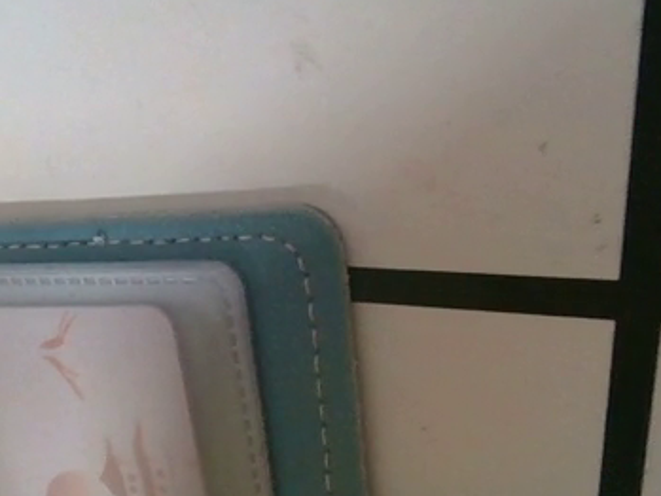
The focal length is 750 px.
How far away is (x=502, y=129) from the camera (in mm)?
72

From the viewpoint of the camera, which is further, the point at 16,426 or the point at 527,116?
the point at 16,426

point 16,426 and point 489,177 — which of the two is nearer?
point 489,177

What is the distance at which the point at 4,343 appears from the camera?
90 millimetres

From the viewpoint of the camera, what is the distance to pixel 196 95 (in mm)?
80

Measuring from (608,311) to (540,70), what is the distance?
23 millimetres

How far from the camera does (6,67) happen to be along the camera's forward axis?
0.284ft

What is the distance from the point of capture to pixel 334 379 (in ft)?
0.270

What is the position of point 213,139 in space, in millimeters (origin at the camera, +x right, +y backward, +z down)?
(-13, -81, -12)

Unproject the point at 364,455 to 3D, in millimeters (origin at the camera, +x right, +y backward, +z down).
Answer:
(4, -86, 24)

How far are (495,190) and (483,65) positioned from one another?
0.038 feet

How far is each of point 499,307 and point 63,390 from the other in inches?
2.09

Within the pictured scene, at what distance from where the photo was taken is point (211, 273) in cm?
8.1

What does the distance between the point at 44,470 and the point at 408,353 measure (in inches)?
2.03

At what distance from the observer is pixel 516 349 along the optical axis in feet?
0.254

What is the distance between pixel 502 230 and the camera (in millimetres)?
74

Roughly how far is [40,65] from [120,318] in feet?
0.101

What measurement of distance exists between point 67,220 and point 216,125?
0.080 feet

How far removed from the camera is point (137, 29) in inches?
3.15

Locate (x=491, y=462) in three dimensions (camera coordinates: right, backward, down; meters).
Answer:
(0.017, -0.082, 0.023)
